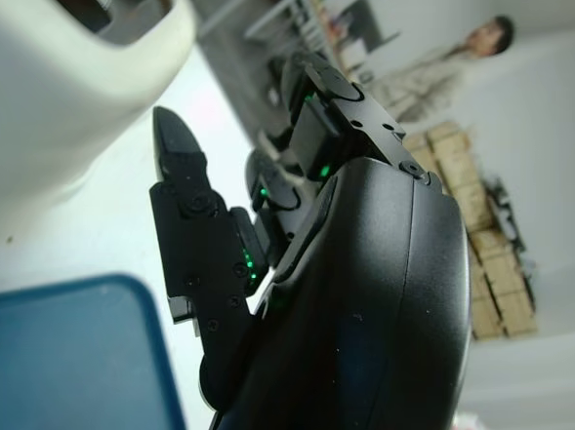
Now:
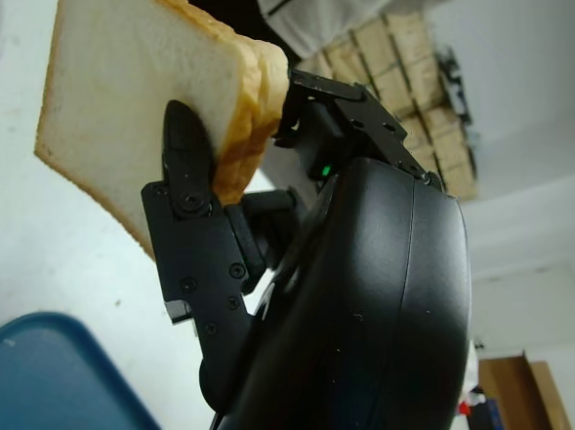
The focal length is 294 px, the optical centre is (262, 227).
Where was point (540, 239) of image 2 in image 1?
out of view
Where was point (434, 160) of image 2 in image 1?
[486, 283]
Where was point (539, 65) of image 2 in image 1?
out of view
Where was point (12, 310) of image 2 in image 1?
[110, 271]
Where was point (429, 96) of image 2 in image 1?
[477, 218]
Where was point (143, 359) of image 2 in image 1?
[184, 353]
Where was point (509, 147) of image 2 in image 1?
[569, 280]
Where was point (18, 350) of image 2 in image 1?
[106, 298]
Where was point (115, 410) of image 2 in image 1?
[154, 382]
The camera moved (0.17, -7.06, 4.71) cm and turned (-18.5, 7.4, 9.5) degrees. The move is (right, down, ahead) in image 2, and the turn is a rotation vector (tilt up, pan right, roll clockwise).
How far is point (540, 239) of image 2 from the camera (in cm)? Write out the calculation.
Same point in image 1: out of view, so can't triangulate
Depth ≈ 311.8 cm
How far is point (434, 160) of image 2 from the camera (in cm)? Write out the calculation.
Same point in image 1: (486, 283)
Lens distortion: small
With the camera's turn undone = (486, 283) rotated by (18.5, -7.4, -9.5) degrees = (431, 155)
Disparity in y = 155 - 160 = -5 px, too small to triangulate
Depth ≈ 288.2 cm
